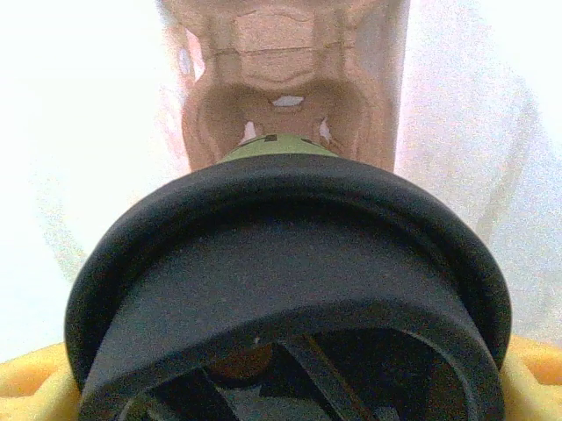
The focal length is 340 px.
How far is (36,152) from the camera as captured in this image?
0.241m

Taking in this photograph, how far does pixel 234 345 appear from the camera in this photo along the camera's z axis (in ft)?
0.160

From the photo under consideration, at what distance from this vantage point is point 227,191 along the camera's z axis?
0.060 meters

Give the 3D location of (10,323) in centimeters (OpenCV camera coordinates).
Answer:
(-26.3, 10.9, 32.6)

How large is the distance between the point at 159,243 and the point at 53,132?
0.735 ft

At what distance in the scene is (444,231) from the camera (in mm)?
63

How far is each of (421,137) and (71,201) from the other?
0.260 m

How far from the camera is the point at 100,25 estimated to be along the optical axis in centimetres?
19.9

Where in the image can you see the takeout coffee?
(277,149)

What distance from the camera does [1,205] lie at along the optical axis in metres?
0.262

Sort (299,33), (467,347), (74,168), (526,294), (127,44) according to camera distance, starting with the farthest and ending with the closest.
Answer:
(526,294) > (74,168) > (127,44) > (299,33) > (467,347)

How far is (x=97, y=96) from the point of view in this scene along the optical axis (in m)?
0.220

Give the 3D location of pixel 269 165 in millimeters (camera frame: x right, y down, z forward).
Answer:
(-3, -8, 62)

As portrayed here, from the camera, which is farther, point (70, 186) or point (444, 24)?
point (70, 186)

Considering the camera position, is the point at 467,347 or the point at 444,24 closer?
the point at 467,347

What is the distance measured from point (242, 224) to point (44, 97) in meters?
0.231

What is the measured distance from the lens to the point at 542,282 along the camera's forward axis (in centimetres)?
29.0
